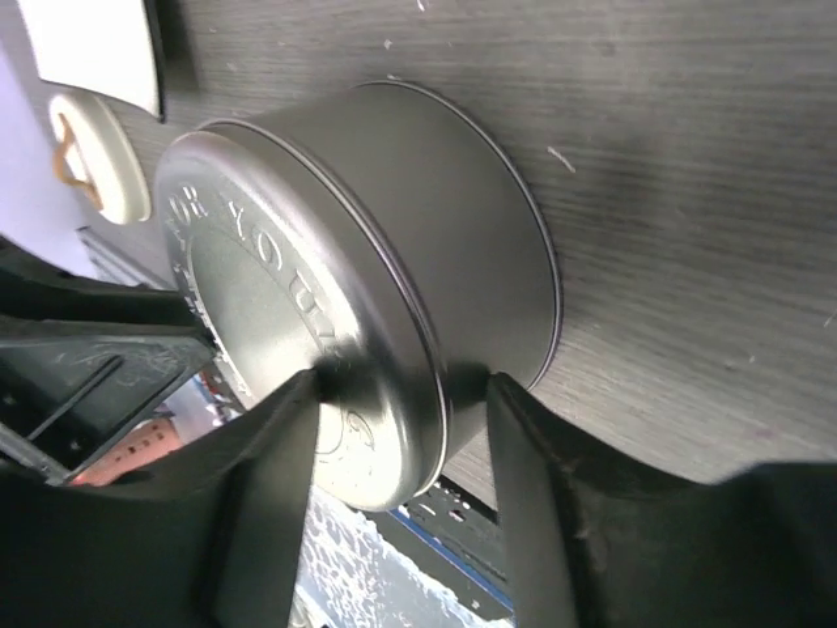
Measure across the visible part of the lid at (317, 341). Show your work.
Physical size ≈ 11.7 cm
Edge pixels: (209, 128), (399, 503)
Size in pixels = sqrt((399 - 209)^2 + (503 - 128)^2) = 420 px
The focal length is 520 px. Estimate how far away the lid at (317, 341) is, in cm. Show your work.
Distance from the camera = focal length * physical size / size in pixels = 520 * 11.7 / 420 = 14.5 cm
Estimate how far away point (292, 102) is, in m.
0.21
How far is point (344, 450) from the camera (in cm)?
15.6
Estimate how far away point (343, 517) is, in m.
0.42
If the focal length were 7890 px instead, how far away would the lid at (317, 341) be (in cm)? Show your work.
Distance from the camera = focal length * physical size / size in pixels = 7890 * 11.7 / 420 = 219.8 cm
